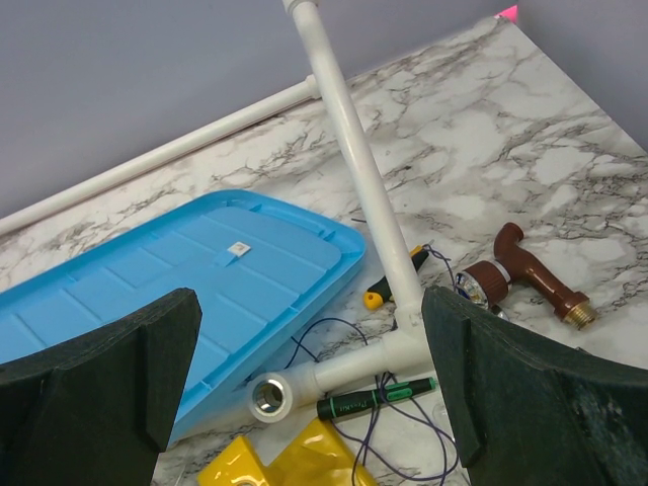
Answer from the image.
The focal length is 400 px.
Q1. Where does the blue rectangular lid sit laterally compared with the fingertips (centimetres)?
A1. Left 5 cm.

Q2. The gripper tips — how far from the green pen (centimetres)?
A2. 21 cm.

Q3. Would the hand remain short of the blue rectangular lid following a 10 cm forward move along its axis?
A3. Yes.

